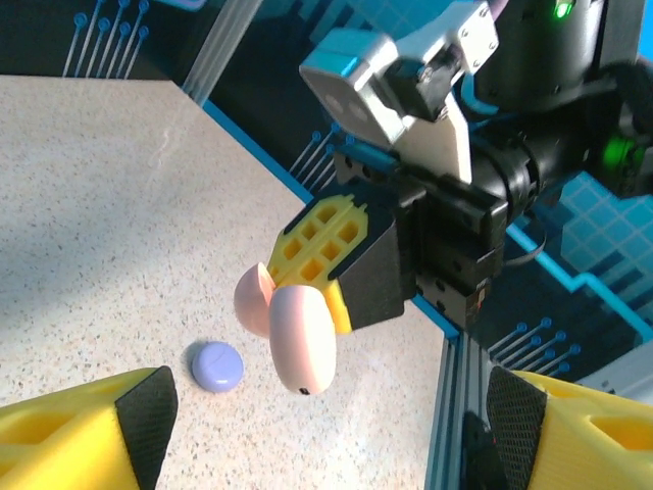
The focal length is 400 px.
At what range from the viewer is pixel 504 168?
19.9 centimetres

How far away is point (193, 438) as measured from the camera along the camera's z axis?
0.33m

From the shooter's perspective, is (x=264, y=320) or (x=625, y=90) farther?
(x=625, y=90)

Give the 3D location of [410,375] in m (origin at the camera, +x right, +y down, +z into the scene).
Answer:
(0.123, 0.191, 0.578)

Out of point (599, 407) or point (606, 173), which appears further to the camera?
point (606, 173)

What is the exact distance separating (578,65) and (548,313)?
0.64 m

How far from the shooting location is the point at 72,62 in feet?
1.81

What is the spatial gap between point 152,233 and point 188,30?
16.88 inches

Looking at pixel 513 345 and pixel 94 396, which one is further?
pixel 513 345

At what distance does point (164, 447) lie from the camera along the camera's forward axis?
0.09 metres

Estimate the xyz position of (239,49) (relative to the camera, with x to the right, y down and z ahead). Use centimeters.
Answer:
(-16.8, -37.6, 76.2)

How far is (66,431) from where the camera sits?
0.206 ft

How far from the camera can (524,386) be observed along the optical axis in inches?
3.19

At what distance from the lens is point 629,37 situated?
18.6cm

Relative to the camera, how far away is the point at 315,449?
39.4 cm

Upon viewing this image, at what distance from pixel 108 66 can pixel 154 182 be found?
0.776 feet

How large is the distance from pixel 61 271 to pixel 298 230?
28.1 centimetres

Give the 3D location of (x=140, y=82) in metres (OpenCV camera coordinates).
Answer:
(-0.319, -0.278, 0.675)

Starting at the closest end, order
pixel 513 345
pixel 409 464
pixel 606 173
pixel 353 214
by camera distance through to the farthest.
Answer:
pixel 353 214
pixel 606 173
pixel 409 464
pixel 513 345

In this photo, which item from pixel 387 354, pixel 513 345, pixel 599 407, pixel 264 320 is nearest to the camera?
pixel 599 407

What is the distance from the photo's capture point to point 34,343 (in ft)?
1.00

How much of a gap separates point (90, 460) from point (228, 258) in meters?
0.45

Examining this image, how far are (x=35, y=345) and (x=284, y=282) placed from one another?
247mm
